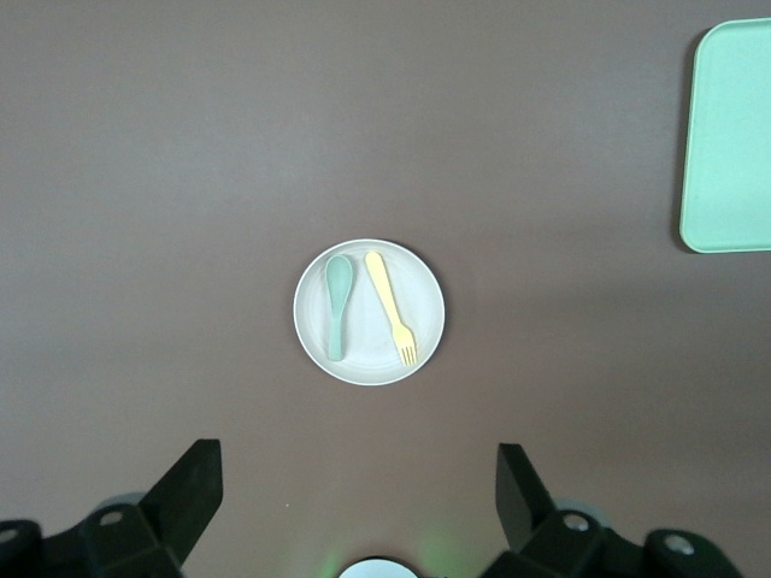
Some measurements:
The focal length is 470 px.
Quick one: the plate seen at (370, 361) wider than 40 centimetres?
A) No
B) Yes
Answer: A) No
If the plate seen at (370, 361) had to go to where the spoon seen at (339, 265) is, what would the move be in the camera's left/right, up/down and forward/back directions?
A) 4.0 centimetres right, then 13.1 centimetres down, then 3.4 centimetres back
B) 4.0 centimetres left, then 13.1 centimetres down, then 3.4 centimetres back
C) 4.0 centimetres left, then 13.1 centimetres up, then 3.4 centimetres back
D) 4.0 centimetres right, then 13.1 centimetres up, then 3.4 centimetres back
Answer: C) 4.0 centimetres left, then 13.1 centimetres up, then 3.4 centimetres back
